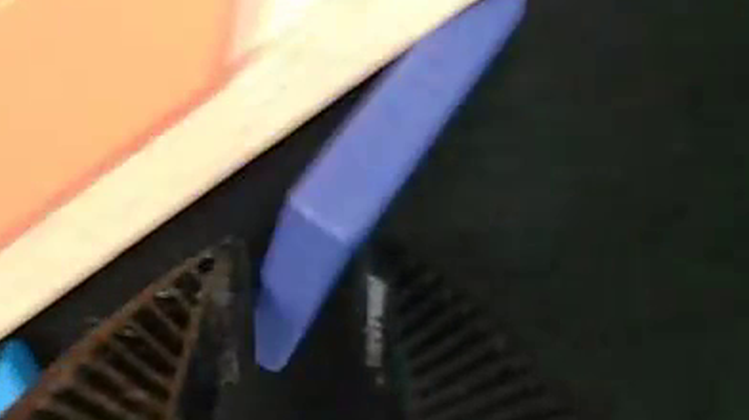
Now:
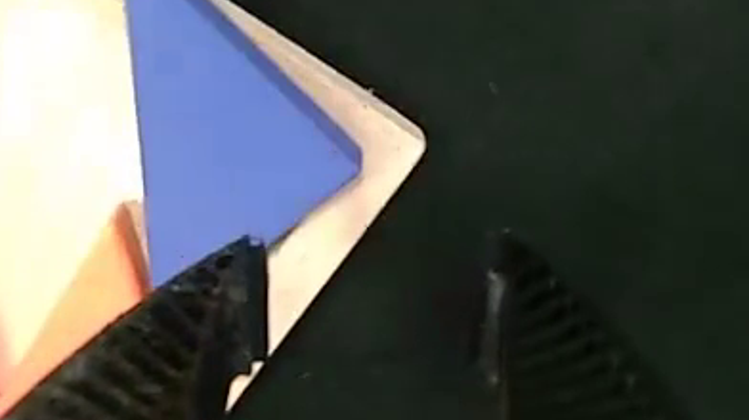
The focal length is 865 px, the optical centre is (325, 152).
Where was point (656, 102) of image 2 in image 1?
out of view
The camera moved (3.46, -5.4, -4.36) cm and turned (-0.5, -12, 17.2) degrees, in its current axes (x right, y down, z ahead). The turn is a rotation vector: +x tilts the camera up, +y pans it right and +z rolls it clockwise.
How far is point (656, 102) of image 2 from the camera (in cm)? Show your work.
Match in image 1: out of view, so can't triangulate
Depth by eye ≈ 15.2 cm
